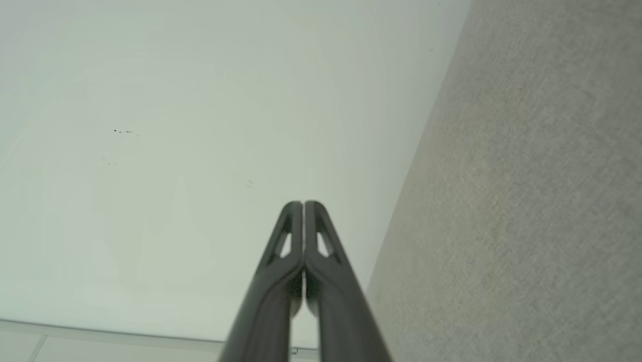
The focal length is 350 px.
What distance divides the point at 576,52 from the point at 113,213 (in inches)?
33.63

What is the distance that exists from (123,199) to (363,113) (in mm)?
552

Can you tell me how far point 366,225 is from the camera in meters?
0.79

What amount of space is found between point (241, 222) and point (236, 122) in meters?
0.24

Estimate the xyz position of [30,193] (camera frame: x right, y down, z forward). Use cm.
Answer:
(-65.6, 2.6, 73.1)

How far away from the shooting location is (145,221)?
2.555 feet

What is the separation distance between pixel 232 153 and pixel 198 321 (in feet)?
1.90

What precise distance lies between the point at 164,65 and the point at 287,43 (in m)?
0.22

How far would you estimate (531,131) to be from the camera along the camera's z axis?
0.714 ft

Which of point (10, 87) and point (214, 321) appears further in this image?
point (214, 321)

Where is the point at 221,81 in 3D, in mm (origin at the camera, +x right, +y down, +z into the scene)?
(-176, -176, 604)

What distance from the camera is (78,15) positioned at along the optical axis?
540 mm

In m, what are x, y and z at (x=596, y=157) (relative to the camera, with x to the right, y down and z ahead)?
(0.132, -0.011, 0.171)

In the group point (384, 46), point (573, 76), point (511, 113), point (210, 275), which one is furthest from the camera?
point (210, 275)

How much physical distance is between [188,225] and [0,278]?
2.041ft

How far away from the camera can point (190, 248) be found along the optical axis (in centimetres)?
82.5

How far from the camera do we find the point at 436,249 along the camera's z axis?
12.77 inches

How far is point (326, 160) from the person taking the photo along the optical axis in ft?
2.27

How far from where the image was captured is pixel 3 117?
631 mm

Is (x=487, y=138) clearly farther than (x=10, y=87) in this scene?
No

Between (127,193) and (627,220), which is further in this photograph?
(127,193)

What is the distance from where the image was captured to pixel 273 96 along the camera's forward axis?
0.62 m

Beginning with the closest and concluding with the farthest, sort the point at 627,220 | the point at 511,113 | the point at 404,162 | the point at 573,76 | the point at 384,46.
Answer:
the point at 627,220 → the point at 573,76 → the point at 511,113 → the point at 384,46 → the point at 404,162
